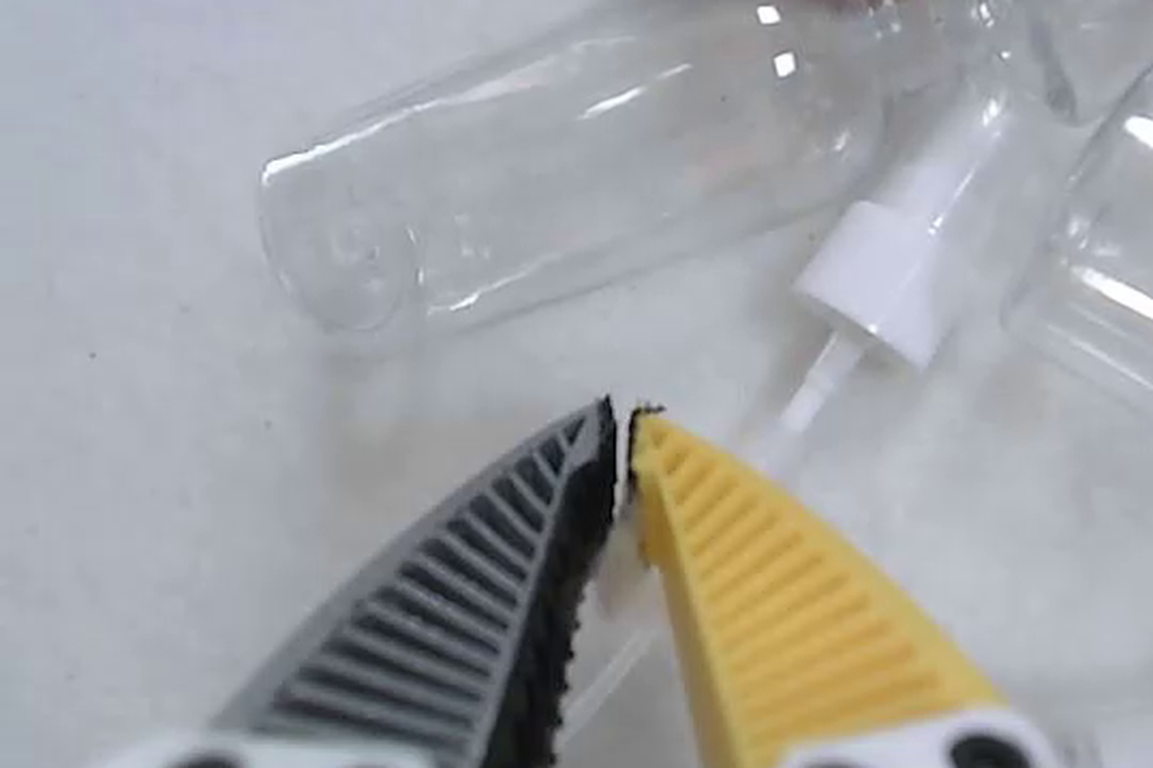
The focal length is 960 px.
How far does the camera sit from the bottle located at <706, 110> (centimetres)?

16.2 cm

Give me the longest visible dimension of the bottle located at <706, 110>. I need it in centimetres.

12.4 cm

